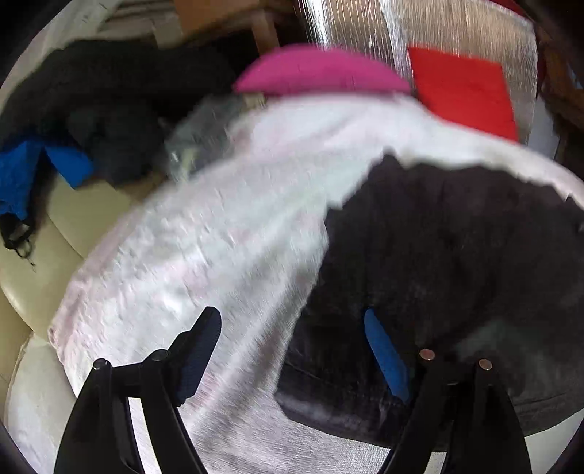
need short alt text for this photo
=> Gripper over dark fabric on a patterned sheet
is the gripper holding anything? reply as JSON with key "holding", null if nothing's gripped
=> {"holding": null}
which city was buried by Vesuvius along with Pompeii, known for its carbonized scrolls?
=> Herculaneum was buried by the eruption of Vesuvius in AD 79.
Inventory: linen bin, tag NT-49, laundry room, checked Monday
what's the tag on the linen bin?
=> NT-49
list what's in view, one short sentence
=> A patterned white sheet, black fabric, a pink cushion-like item, a red item, a dark pile of cloth and black gripper fingers are in view.
camera to point (104, 247) longer than camera to point (189, 295)? Answer yes or no.
=> Yes.
Camera-to-pink cushion located at (321, 71) range?
=> Roughly 36.2 cm.
